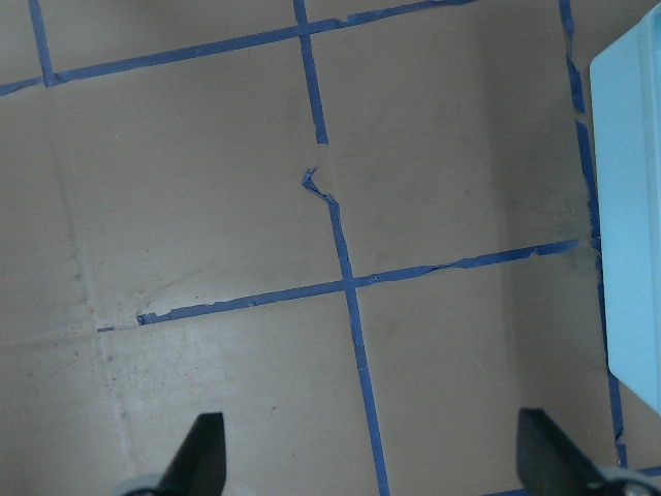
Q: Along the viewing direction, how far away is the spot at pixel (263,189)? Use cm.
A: About 45.3 centimeters
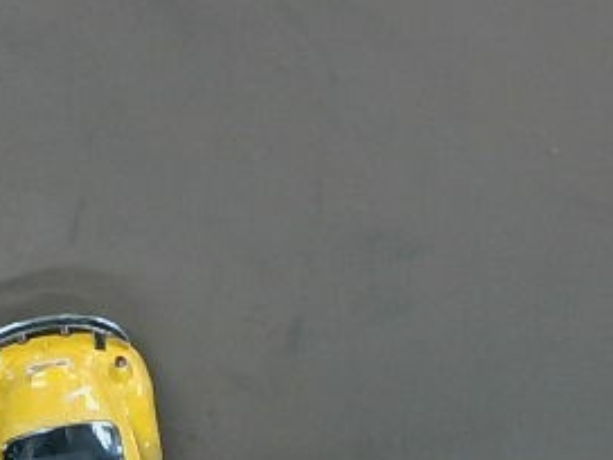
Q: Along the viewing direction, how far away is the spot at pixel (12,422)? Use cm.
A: About 23.6 centimeters
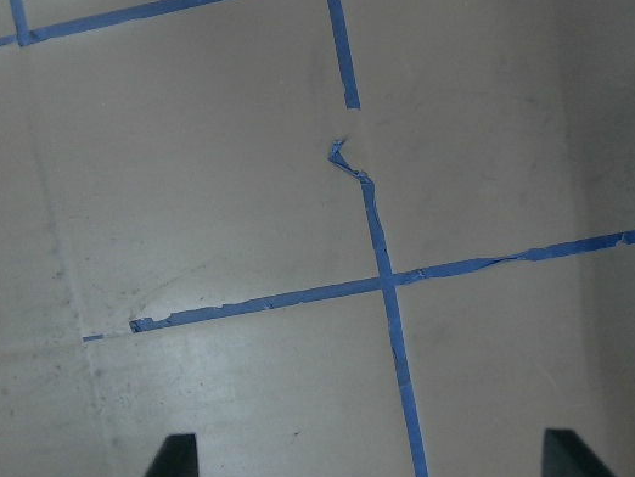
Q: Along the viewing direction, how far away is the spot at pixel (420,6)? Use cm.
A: About 41.4 centimeters
